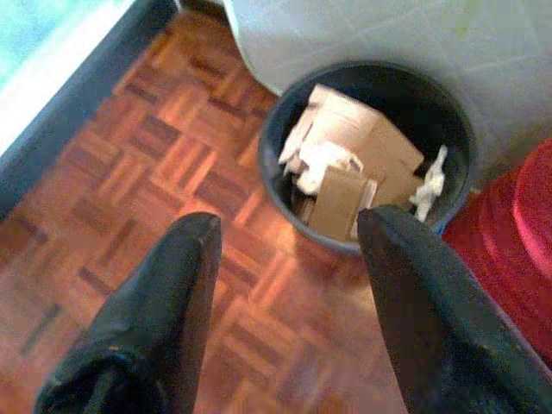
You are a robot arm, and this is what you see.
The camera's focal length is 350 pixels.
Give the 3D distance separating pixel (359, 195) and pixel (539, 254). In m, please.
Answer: 0.249
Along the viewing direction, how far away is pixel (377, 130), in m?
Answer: 0.584
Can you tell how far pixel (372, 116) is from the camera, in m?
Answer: 0.579
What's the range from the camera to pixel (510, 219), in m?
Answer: 0.420
